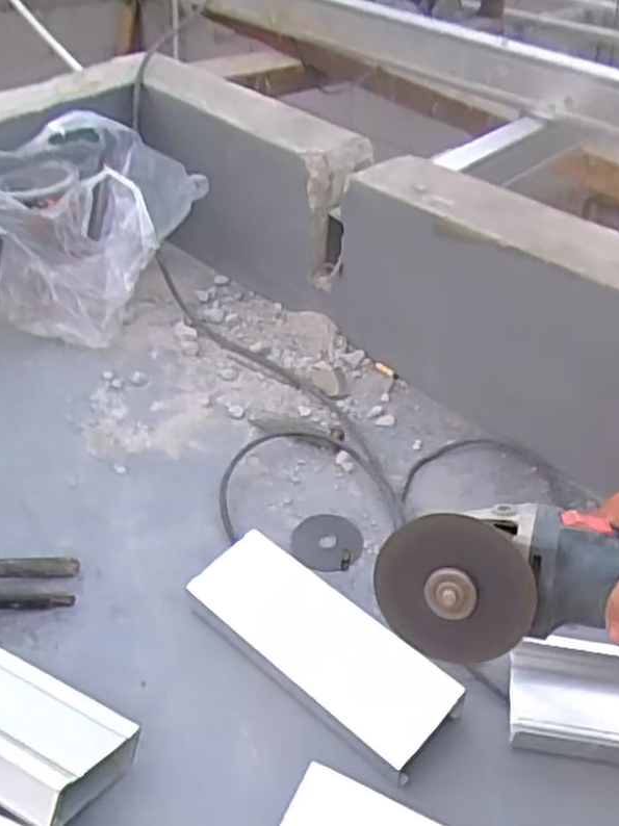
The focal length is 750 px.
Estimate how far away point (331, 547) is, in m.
0.675
